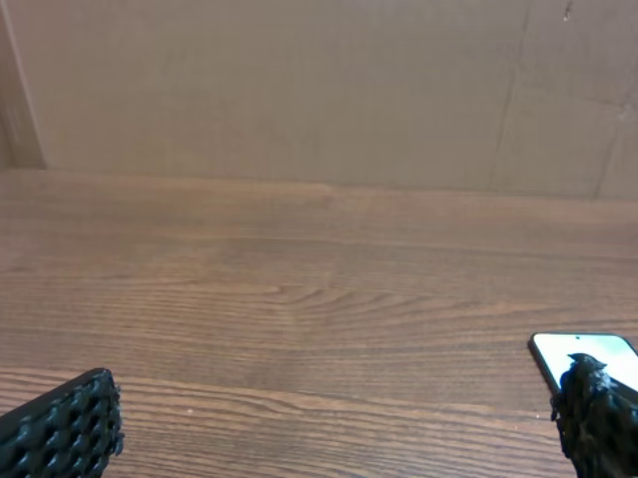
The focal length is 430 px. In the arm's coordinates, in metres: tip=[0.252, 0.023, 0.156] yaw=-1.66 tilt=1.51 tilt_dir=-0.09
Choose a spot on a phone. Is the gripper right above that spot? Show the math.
Phone: pixel (554, 345)
Going straight down, the gripper lands: below the picture
Error right in the picture ~ 0.182 m
Error up in the picture ~ 0.182 m
Picture right, in the arm's axes = (cos(yaw), sin(yaw)) = (cos(-1.66), sin(-1.66)) = (-0.089, -0.996)
Picture up, in the arm's axes = (-sin(yaw), cos(yaw)) = (0.996, -0.089)
Move = error right * picture right + error up * picture up = 0.182 * (-0.089, -0.996) + 0.182 * (0.996, -0.089) = (0.165, -0.197) m
Target = tip + move = (0.252, 0.023) + (0.165, -0.197) = (0.417, -0.174) m
Distance to move = sqrt(0.165**2 + (-0.197)**2) = 0.257 m
Lined up (within 0.02 m)? 0.257 >= 0.02, so no
